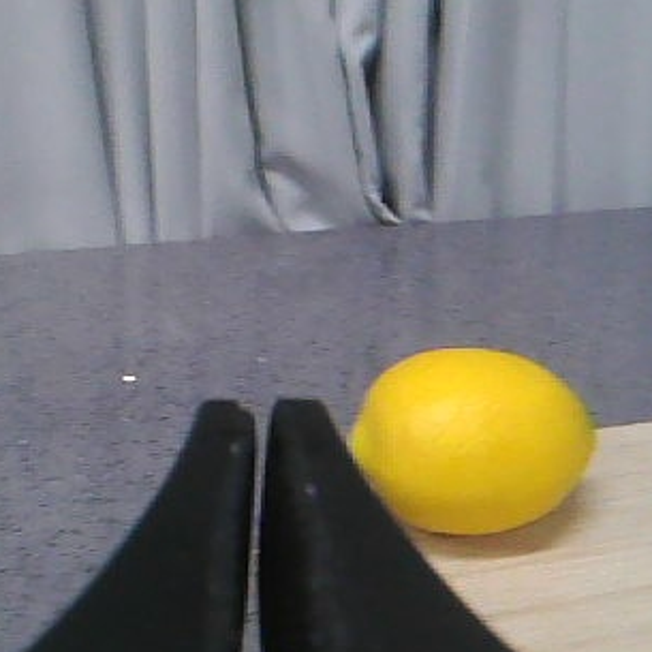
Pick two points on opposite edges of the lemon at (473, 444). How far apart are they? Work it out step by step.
Physical size ~ 6.3 cm
Endpoints: (473, 349), (473, 535)
Size in pixels = 535 - 349 = 186 px
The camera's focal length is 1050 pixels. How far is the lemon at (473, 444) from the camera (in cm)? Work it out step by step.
Depth = focal length * physical size / size in pixels = 1050 * 6.3 / 186 = 35.6 cm
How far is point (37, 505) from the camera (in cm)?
43.1
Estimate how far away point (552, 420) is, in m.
0.37
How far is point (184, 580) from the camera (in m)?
0.08
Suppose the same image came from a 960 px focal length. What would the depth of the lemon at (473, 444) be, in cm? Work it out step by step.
Depth = focal length * physical size / size in pixels = 960 * 6.3 / 186 = 32.5 cm
